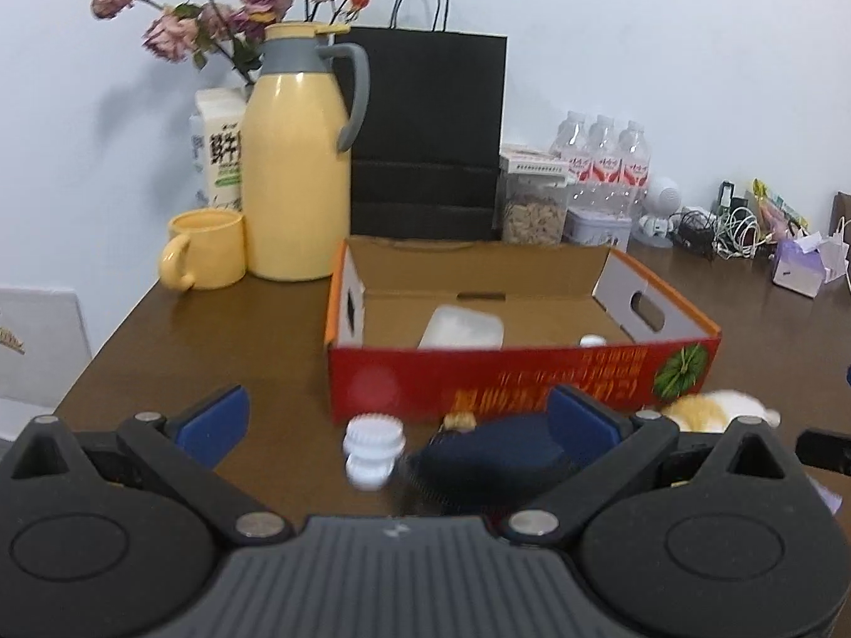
> A sideways reach starts at the cereal jar and ends at the yellow thermos jug. Which image direction is that, left or right?
A: left
B: right
A
> Suppose a leash fixed at the camera lets a toy go as far as the yellow thermos jug at most. Could the toy get to the white ribbed bottle at (373, 445)?
A: no
B: yes
B
> If you could just squeeze the white ribbed bottle at (373, 445) through an opening, would the yellow mug make it through that same opening?
A: no
B: yes
A
> In a mirror-image copy of this picture, where would the yellow-and-white plush toy be relative to the white ribbed bottle at (373, 445): left or right?
A: left
B: right
A
> If you subtract the horizontal image position of the cereal jar from that of the yellow thermos jug, measured from the left edge, is the result positive?
A: yes
B: no
B
> If a person described the yellow-and-white plush toy as being to the left of the white ribbed bottle at (373, 445) here, did they make an error?
A: yes
B: no
A
